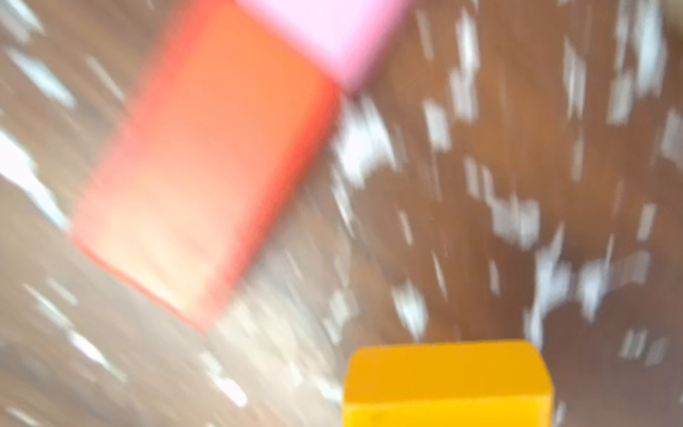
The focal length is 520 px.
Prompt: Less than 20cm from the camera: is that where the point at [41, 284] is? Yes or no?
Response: Yes.

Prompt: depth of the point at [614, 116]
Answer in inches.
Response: 4.4in.

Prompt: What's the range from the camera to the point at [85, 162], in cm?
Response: 12.9cm.

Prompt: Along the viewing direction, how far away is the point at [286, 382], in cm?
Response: 13.1cm.

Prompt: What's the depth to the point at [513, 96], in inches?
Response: 4.5in.

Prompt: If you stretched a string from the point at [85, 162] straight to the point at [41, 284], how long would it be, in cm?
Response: 3.0cm.

